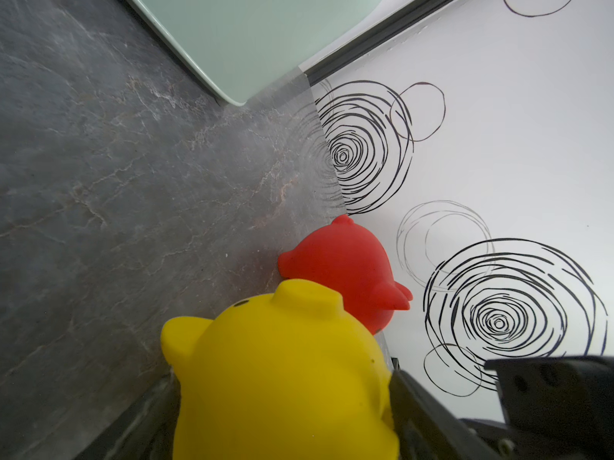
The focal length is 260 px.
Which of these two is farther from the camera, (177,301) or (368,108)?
(368,108)

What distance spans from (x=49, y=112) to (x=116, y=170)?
35 mm

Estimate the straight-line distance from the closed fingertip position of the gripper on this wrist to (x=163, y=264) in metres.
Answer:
0.10

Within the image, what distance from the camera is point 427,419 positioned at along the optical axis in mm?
72

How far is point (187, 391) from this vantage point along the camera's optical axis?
0.09 meters

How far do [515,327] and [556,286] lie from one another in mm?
109

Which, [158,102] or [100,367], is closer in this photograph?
[100,367]

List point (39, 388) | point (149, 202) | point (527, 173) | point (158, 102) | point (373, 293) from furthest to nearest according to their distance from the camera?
point (527, 173)
point (373, 293)
point (158, 102)
point (149, 202)
point (39, 388)

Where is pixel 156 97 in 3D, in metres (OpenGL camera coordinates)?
(-0.109, 0.090, -0.177)

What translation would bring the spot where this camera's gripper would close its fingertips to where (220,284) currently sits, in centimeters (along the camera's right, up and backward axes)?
(-5.6, 1.3, -9.2)

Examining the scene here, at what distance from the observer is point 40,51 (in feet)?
0.38

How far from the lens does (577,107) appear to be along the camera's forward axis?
54.2 cm

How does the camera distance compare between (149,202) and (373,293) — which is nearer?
(149,202)

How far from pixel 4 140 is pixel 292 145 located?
0.35m

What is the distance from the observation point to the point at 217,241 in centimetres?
19.5

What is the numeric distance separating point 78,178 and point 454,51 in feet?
2.40

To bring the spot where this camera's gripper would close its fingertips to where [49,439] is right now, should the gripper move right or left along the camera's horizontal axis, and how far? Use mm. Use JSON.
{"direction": "left", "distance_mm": 85}

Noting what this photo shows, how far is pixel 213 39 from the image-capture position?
0.18 meters

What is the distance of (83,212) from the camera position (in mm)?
115

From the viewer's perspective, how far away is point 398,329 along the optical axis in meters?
0.69

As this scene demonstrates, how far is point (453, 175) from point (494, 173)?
2.92 inches

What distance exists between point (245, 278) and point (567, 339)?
2.320 ft

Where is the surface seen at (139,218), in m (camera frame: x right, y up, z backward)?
(-0.098, 0.006, -0.140)

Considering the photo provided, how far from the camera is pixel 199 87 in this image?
229 millimetres

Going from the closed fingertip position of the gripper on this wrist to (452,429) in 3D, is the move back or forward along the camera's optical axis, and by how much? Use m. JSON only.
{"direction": "back", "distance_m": 0.027}

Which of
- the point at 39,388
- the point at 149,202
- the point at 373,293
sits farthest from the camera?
the point at 373,293

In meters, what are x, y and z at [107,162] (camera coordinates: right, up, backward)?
(-0.110, 0.035, -0.132)
